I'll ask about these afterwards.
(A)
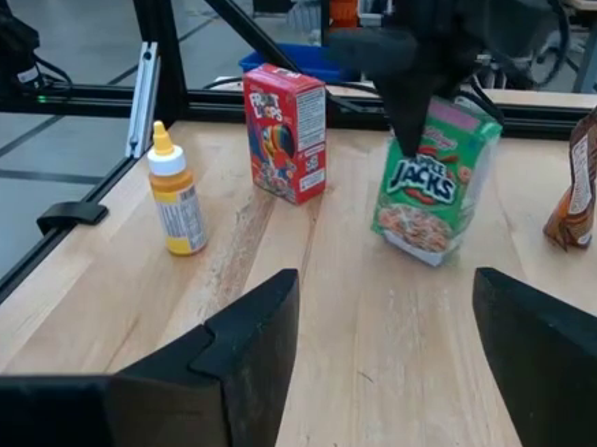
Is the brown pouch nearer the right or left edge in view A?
Right.

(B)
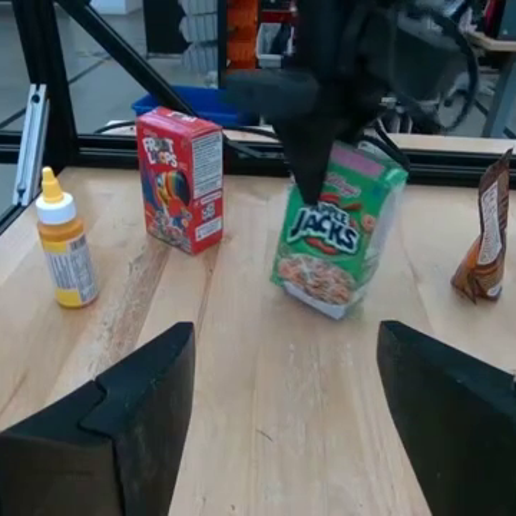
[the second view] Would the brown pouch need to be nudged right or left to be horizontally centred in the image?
Left.

